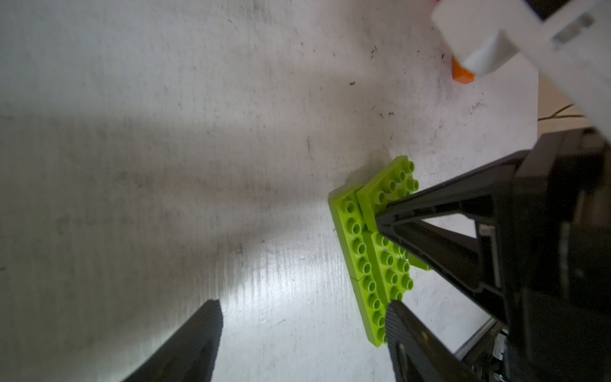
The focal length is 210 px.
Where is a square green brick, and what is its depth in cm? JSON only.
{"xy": [372, 309], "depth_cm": 17.3}
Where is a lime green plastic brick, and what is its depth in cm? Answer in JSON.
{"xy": [387, 256], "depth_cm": 16.1}
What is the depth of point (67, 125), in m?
0.087
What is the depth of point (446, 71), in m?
0.243
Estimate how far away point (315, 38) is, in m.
0.149
